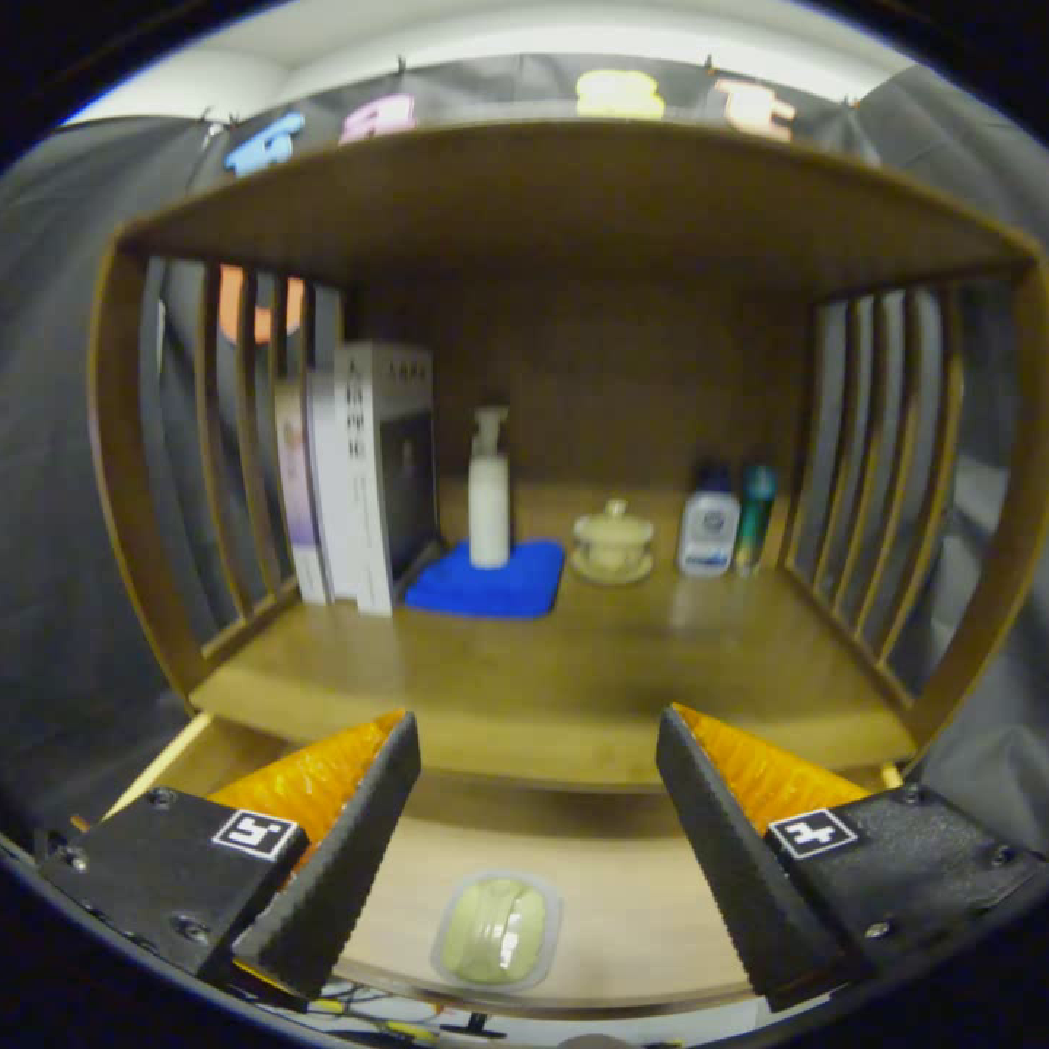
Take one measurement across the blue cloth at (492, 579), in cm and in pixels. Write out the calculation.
Actual size ≈ 14.2 cm
Endpoints: (418, 579), (558, 579)
Size in pixels = 558 − 418 = 140 px
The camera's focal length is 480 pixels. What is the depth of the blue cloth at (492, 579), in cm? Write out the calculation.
Distance = focal length × actual size ÷ size in pixels = 480 × 14.2 ÷ 140 = 48.7 cm
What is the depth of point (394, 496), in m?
0.425
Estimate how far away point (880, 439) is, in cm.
32.8
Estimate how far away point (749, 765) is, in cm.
10.3
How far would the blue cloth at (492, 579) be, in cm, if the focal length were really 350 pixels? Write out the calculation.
Distance = focal length × actual size ÷ size in pixels = 350 × 14.2 ÷ 140 = 35.5 cm
